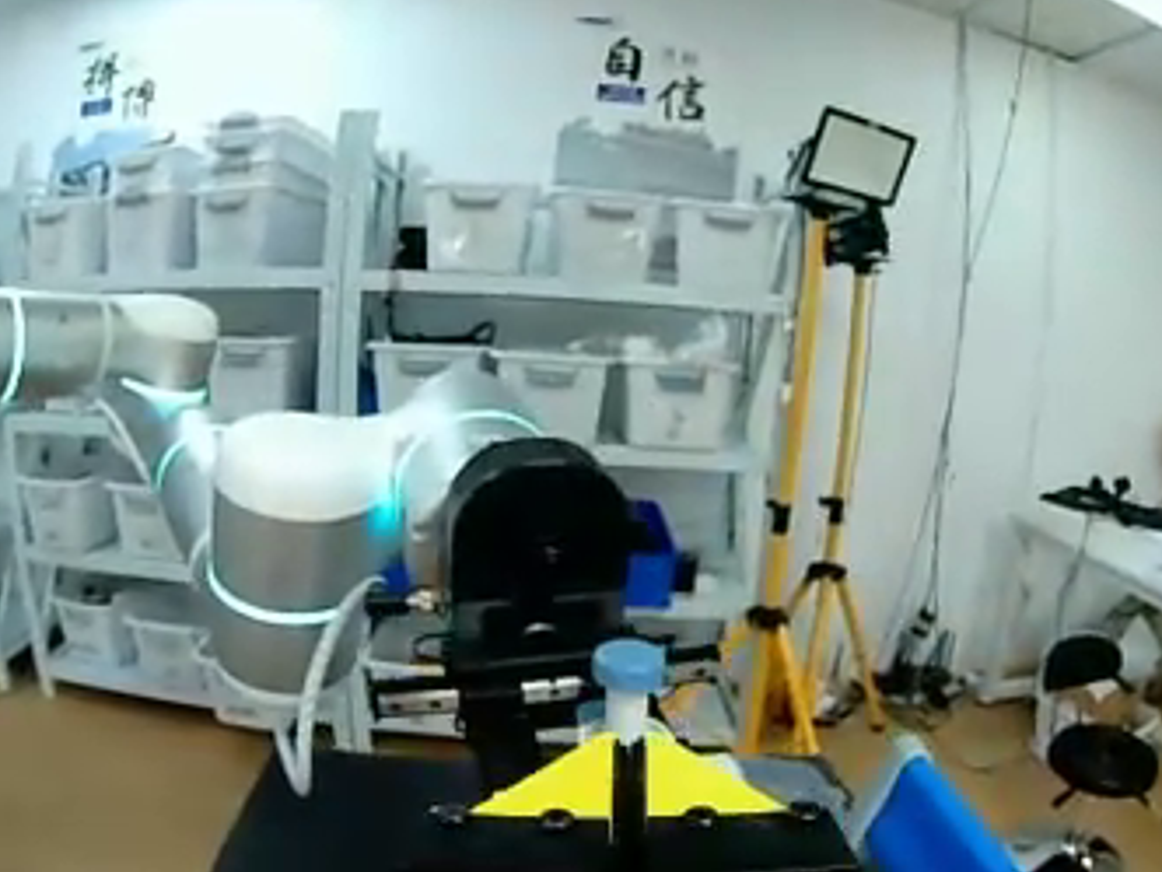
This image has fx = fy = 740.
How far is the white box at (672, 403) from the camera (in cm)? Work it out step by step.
Physical span ≈ 27.5 cm
Opposite edges: (625, 400), (733, 409)
Span in the image = √((733 - 625)² + (409 - 400)²) = 108 px
Depth = focal length · physical span / span in the image = 740 · 27.5 / 108 = 188.4 cm
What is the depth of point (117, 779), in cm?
158.5
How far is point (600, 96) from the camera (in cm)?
222.5
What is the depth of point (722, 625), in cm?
246.6
